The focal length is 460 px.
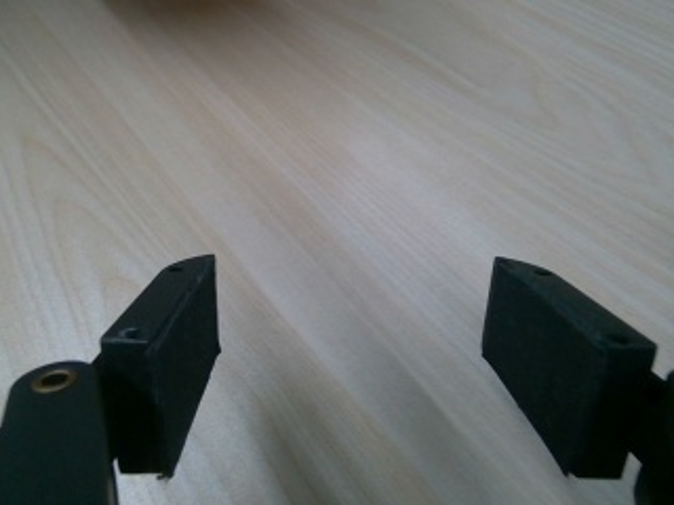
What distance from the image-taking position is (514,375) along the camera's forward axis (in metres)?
0.09

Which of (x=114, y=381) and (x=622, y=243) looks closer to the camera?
(x=114, y=381)

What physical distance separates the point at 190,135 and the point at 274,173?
0.133 ft

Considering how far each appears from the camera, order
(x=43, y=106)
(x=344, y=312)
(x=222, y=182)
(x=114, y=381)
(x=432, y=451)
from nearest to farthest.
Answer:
(x=114, y=381) → (x=432, y=451) → (x=344, y=312) → (x=222, y=182) → (x=43, y=106)

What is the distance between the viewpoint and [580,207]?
15.7 centimetres

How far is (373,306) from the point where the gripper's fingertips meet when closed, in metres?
0.03

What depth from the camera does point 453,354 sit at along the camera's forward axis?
0.424 feet

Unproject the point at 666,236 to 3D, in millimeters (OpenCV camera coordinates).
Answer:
(103, -5, 150)

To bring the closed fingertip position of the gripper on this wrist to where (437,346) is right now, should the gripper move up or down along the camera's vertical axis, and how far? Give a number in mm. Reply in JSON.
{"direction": "down", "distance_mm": 20}

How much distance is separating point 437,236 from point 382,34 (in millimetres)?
113

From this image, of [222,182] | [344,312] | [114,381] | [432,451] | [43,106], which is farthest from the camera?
[43,106]

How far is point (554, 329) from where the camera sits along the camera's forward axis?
2.98 inches

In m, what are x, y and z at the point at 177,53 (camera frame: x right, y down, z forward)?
(-0.074, -0.092, 0.207)

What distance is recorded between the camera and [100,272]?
0.14m

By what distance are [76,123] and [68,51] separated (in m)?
0.06

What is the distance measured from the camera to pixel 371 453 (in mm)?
115

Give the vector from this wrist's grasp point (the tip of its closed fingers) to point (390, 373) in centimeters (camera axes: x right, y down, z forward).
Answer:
(1.3, 2.7, 1.4)

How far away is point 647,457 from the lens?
64mm

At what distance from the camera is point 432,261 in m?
0.14

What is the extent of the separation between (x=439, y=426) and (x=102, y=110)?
0.18m

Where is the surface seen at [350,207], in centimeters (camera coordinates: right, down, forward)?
(0.4, -1.5, 15.8)

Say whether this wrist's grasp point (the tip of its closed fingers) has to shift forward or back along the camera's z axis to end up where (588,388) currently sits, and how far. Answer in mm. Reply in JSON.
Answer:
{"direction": "back", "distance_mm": 45}

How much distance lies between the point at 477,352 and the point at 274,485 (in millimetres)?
64

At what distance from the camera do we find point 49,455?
0.05 m

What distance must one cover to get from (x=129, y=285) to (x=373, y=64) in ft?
0.45

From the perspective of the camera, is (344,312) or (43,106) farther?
(43,106)

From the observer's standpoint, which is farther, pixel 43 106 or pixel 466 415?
pixel 43 106
